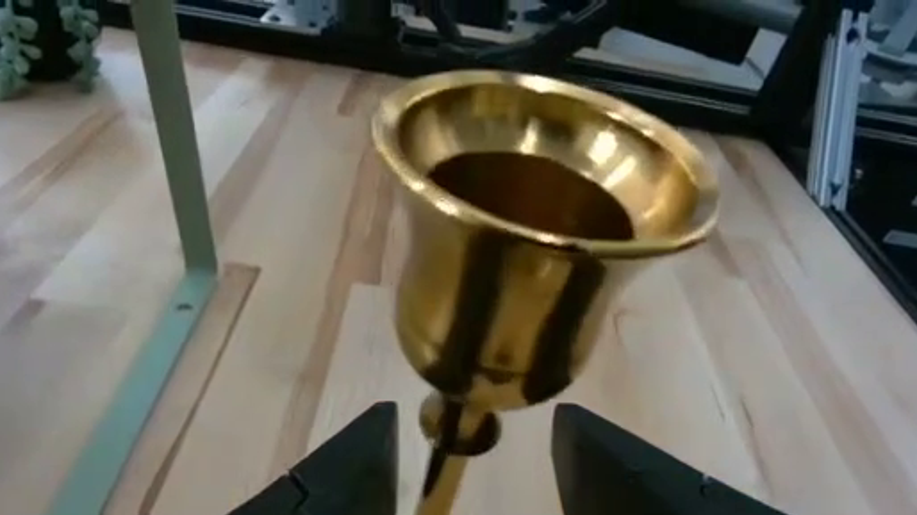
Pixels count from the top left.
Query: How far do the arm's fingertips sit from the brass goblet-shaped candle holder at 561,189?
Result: About 49 mm
